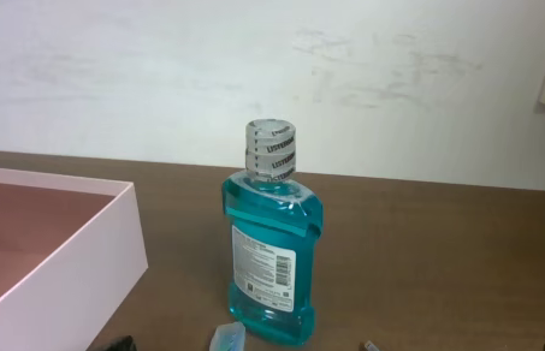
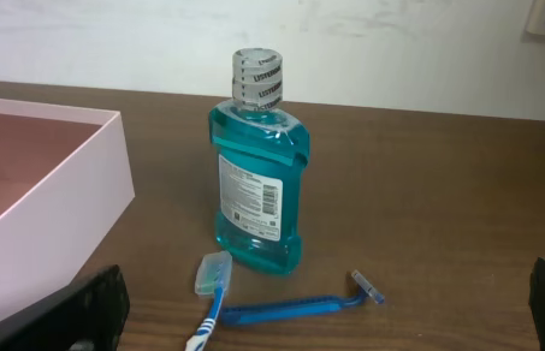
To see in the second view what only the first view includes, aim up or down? up
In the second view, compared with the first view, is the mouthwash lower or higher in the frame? higher
